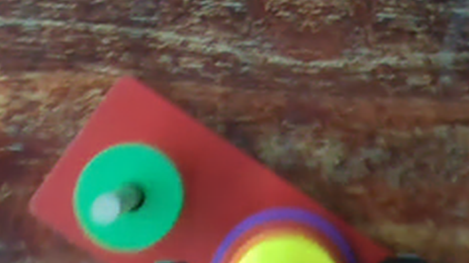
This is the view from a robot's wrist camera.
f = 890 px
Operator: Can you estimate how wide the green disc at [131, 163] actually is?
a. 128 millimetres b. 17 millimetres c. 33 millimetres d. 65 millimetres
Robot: c
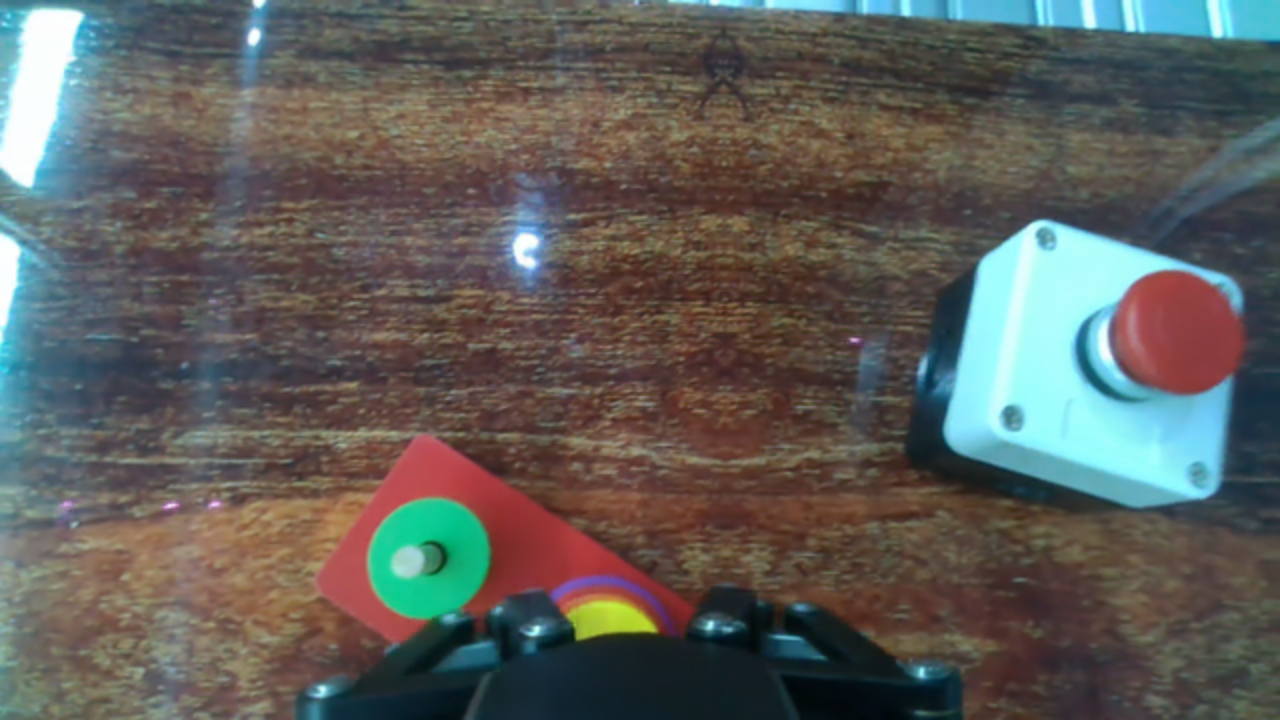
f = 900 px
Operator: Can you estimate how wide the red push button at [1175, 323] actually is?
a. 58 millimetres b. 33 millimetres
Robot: b
